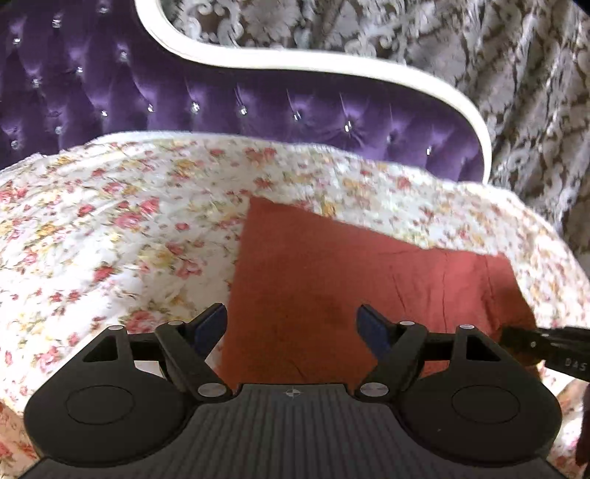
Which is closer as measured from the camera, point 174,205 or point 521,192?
point 174,205

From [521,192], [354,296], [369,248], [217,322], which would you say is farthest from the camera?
[521,192]

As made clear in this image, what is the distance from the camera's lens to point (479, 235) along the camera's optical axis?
1.243 feet

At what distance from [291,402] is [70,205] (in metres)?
0.36

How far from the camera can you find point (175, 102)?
1.444 ft

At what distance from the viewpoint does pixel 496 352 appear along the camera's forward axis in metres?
0.07

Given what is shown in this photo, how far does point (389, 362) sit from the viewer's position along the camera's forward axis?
71mm

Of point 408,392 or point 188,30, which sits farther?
point 188,30

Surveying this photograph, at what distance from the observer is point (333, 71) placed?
0.44m

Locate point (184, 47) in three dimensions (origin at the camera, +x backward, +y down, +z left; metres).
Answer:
(-0.402, -0.386, 0.210)

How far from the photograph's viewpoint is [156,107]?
1.427ft

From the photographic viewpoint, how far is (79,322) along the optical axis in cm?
16.5

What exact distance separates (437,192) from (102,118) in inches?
26.76

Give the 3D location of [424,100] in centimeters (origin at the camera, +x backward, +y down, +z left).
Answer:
(-45.6, -29.4, -27.2)

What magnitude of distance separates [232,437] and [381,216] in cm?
34.9

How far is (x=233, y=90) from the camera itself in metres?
0.45

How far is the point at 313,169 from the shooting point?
1.366 ft

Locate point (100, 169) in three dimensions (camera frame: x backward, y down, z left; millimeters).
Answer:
(-330, -114, 290)

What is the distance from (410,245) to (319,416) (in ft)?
0.83

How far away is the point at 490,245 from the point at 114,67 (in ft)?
2.46

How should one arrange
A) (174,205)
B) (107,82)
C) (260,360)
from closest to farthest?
1. (260,360)
2. (174,205)
3. (107,82)

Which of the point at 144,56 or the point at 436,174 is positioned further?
the point at 436,174

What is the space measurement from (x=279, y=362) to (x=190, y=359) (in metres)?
0.11
